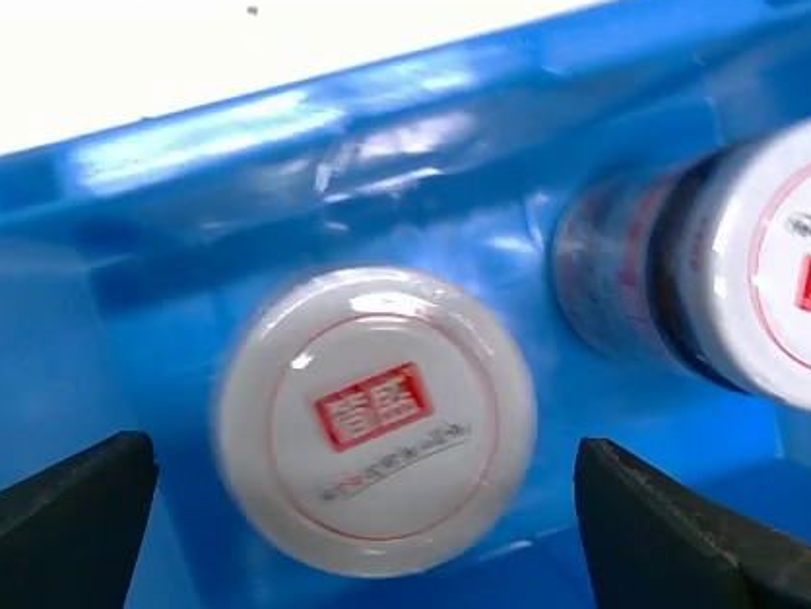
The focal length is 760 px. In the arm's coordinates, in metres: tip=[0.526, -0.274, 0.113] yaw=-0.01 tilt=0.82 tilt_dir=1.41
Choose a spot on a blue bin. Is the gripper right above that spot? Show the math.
Blue bin: at (28, 303)
Where the gripper would land: (359, 453)
Gap right in the image ≈ -0.071 m
Gap up in the image ≈ 0.029 m
Image right, in the arm's axes = (cos(yaw), sin(yaw)) = (cos(-0.01), sin(-0.01)) = (1.000, -0.010)
Image up, in the arm's axes = (-sin(yaw), cos(yaw)) = (0.010, 1.000)
Move = gap right * image right + gap up * image up = -0.071 * (1.000, -0.010) + 0.029 * (0.010, 1.000) = (-0.071, 0.030) m
Goal = tip + move = (0.526, -0.274) + (-0.071, 0.030) = (0.455, -0.244) m
Distance to move = sqrt((-0.071)^2 + 0.030^2) = 0.077 m
Lined up (within 0.02 m)? 0.077 >= 0.02, so no
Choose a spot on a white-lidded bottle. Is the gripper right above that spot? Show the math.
White-lidded bottle: at (796, 268)
Where the gripper would land: (359, 453)
Gap right in the image ≈ 0.089 m
Gap up in the image ≈ 0.037 m
Image right, in the arm's axes = (cos(yaw), sin(yaw)) = (cos(-0.01), sin(-0.01)) = (1.000, -0.010)
Image up, in the arm's axes = (-sin(yaw), cos(yaw)) = (0.010, 1.000)
Move = gap right * image right + gap up * image up = 0.089 * (1.000, -0.010) + 0.037 * (0.010, 1.000) = (0.089, 0.036) m
Goal = tip + move = (0.526, -0.274) + (0.089, 0.036) = (0.615, -0.238) m
Distance to move = sqrt(0.089^2 + 0.036^2) = 0.096 m
Lined up (within 0.02 m)? 0.096 >= 0.02, so no
